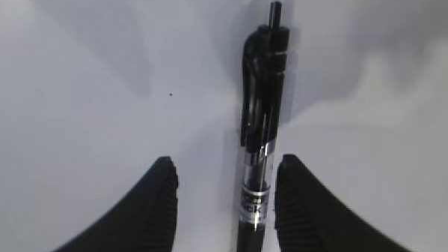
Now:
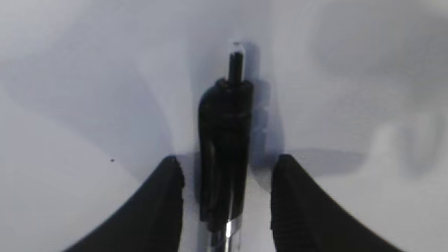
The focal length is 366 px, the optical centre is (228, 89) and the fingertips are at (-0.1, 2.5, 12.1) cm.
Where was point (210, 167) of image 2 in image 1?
[251, 99]
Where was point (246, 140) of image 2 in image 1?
[281, 77]
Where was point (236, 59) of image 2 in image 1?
[276, 7]
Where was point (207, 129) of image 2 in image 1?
[250, 66]
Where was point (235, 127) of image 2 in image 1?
[273, 63]
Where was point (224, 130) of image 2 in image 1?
[263, 66]
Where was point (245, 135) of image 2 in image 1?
[281, 72]
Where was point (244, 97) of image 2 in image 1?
[281, 39]
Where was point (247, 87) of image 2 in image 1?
[285, 31]
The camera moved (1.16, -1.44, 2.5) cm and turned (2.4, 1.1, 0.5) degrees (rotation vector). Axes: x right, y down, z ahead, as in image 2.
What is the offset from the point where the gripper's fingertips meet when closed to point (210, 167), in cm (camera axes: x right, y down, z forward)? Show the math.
Same point in image 1: (251, 99)
Lens distortion: small
Corrected for the turn = (251, 99) rotated by (-2.4, -1.1, -0.5) degrees = (244, 114)
Disparity in y = 114 - 167 = -53 px
Pixels from centre = 114 - 89 = 25 px
Depth = (focal length * move down - pixels from centre * move ahead) / disparity = (366 * (-1.44) - 25 * 2.5) / (-53) = (-527.04 - 62.5) / (-53) = -589.54 / (-53) = 11.1 cm
Right of the camera = (x - centre x) * depth / focal length = (210 - 228) * 11.1 / 366 = -0.5 cm
Down from the camera = (y - centre y) * depth / focal length = (167 - 89) * 11.1 / 366 = 2.4 cm
Offset = (right, down, depth) - fingertips = (-0.5, 2.4, 11.1) - (-0.1, 2.5, 12.1) = (-0.4, -0.1, -1.0) cm
Would the fingertips close on that exact spot? yes
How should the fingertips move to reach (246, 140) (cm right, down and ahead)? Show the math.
Same point in image 1: (281, 77)
Lens distortion: small
Corrected for the turn = (281, 77) rotated by (-2.4, -1.1, -0.5) degrees = (274, 92)
Disparity in y = 92 - 140 = -48 px
Pixels from centre = 92 - 89 = 3 px
Depth = (focal length * move down - pixels from centre * move ahead) / disparity = (366 * (-1.44) - 3 * 2.5) / (-48) = (-527.04 - 7.5) / (-48) = -534.54 / (-48) = 11.1 cm
Right of the camera = (x - centre x) * depth / focal length = (246 - 228) * 11.1 / 366 = 0.5 cm
Down from the camera = (y - centre y) * depth / focal length = (140 - 89) * 11.1 / 366 = 1.5 cm
Offset = (right, down, depth) - fingertips = (0.5, 1.5, 11.1) - (-0.1, 2.5, 12.1) = (0.6, -1.0, -1.0) cm
Would the fingertips close on that exact spot? maybe
